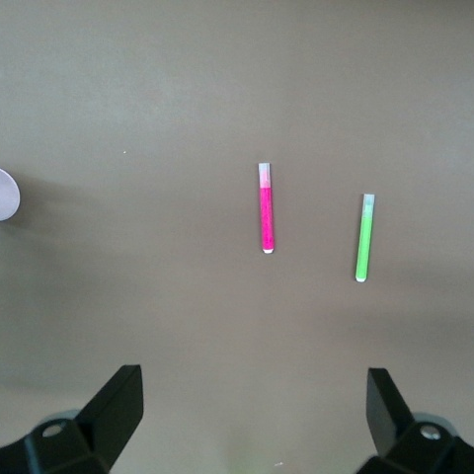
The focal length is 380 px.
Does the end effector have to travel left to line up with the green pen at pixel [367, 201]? no
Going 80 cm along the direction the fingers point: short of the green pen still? no
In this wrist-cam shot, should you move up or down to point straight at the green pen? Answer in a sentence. The gripper should go up.
